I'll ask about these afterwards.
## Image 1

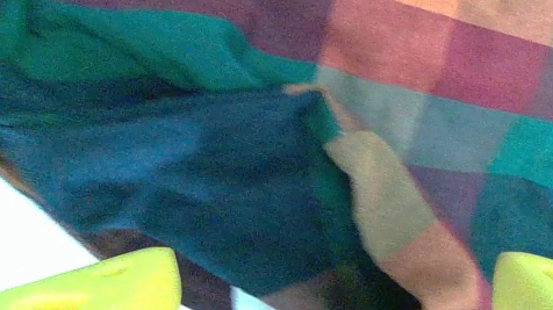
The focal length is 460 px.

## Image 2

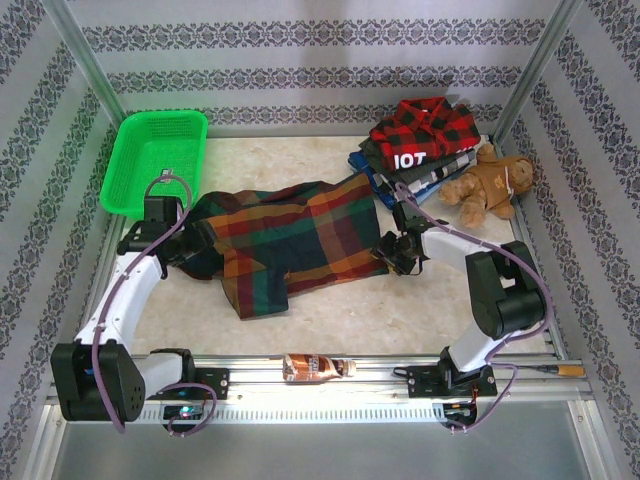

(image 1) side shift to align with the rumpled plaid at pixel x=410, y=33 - 1.2 in to the right
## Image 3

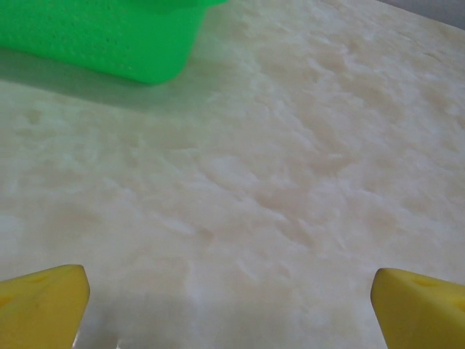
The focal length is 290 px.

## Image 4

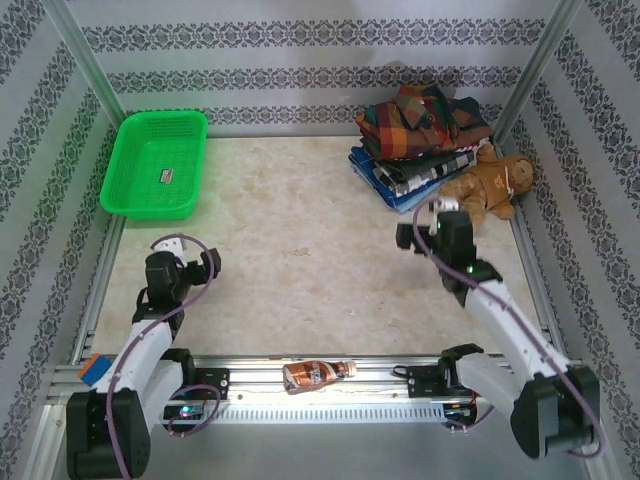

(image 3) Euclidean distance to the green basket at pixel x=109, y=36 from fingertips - 6.7 in
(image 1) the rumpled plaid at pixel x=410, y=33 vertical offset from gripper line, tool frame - 0.5 in up
